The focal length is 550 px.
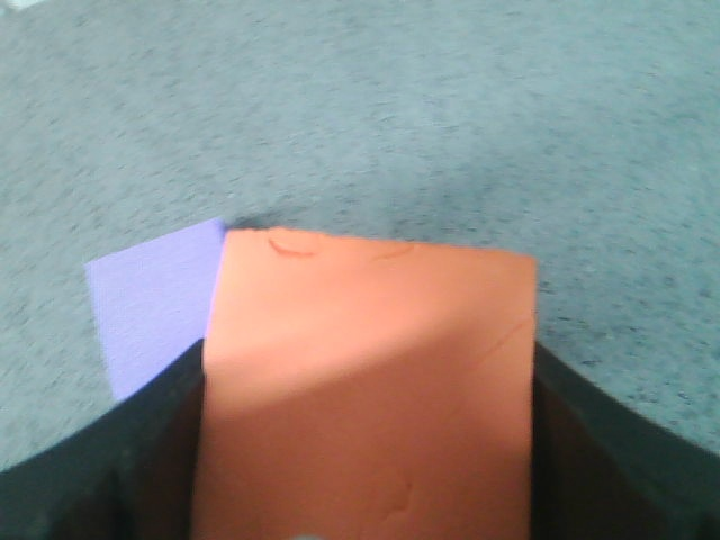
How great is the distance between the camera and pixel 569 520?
0.271ft

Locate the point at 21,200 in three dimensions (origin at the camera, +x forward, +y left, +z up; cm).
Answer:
(32.3, 19.7, 2.6)

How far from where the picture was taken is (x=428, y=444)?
0.093 meters

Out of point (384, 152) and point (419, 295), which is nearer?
point (419, 295)

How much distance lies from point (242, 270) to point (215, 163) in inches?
8.77

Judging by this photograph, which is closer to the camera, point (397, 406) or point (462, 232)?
point (397, 406)

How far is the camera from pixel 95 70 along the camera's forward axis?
13.45 inches

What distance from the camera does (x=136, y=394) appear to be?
90 millimetres

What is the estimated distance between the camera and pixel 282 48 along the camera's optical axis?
328 millimetres

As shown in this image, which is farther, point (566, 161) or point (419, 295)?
point (566, 161)

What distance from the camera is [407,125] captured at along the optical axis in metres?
0.303

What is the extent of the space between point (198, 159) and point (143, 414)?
25.0 centimetres

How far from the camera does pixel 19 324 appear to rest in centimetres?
30.2

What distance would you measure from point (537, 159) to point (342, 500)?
235 mm

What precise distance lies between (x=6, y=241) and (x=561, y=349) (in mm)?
306

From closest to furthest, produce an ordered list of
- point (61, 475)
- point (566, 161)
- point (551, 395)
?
point (61, 475) < point (551, 395) < point (566, 161)

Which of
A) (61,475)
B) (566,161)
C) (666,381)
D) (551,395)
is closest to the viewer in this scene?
(61,475)

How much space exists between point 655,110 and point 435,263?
0.791ft

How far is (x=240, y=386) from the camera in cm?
9.7

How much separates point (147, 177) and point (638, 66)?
0.900 feet

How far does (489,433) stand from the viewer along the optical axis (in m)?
0.094

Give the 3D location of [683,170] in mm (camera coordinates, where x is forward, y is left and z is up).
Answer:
(276, -160, 37)

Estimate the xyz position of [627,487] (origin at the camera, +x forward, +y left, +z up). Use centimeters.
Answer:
(6.8, -3.2, -3.0)
